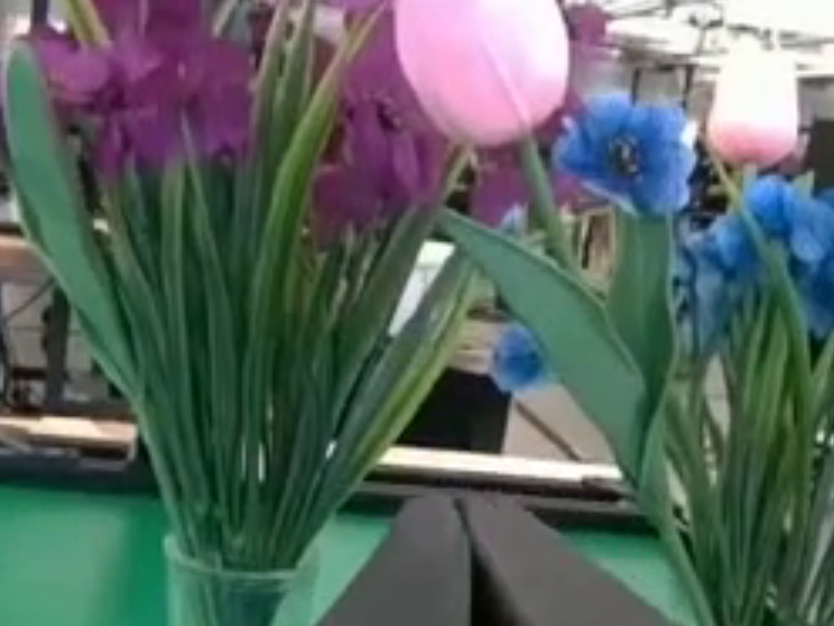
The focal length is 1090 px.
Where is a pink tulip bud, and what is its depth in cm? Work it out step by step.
Pixel: (482, 35)
Endpoints: (404, 75), (553, 4)
Apparent size = sqrt((553 - 404)^2 + (75 - 4)^2) = 165 px
Physical size ≈ 3.5 cm
Depth = focal length * physical size / apparent size = 1090 * 3.5 / 165 = 23.1 cm
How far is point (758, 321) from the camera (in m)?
0.338
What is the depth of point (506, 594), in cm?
8.2
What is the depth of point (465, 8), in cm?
22.3
